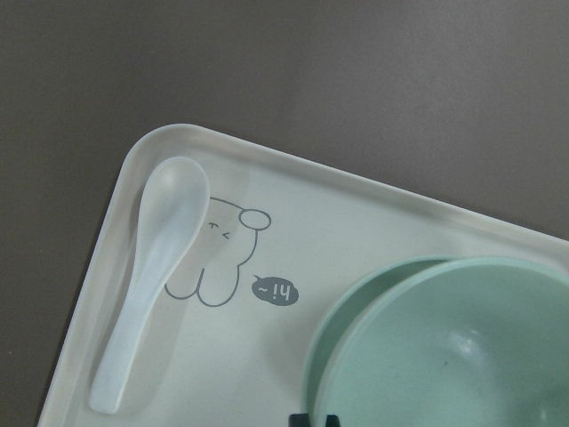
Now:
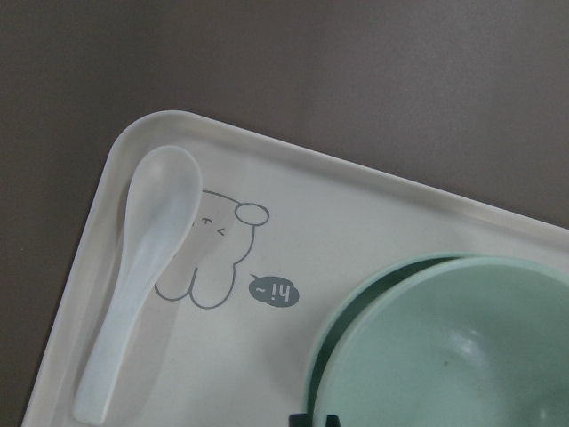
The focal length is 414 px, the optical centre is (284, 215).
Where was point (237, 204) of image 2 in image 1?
[242, 210]
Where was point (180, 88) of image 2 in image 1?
[189, 103]
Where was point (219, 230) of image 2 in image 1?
[224, 234]
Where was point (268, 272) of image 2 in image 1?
[269, 273]
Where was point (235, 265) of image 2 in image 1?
[239, 266]
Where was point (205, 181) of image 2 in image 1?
[213, 188]
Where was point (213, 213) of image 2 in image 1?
[219, 218]
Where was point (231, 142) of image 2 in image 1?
[236, 153]
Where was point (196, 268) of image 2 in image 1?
[203, 269]
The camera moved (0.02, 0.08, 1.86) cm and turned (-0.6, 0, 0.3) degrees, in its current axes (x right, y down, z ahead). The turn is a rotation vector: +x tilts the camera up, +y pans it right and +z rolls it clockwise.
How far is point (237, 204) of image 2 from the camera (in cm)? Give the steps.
Same point in image 1: (242, 210)
Lens distortion: small
With the camera's turn undone = (242, 210) rotated by (0.6, 0, -0.3) degrees = (242, 206)
Disparity in x = 242 - 237 = 5 px, too small to triangulate
Estimated depth: about 23.2 cm
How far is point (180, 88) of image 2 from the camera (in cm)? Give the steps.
Same point in image 1: (189, 103)
Lens distortion: small
With the camera's turn undone = (189, 103) rotated by (0.6, 0, -0.3) degrees = (188, 99)
Disparity in y = 99 - 88 = 11 px
Pixels from centre = 99 - 215 = -116 px
Depth = (focal length * move down - pixels from centre * move ahead) / disparity = (414 * 0.08 - (-116) * 1.86) / 11 = (33.12 - (-215.76)) / 11 = 248.88 / 11 = 22.6 cm
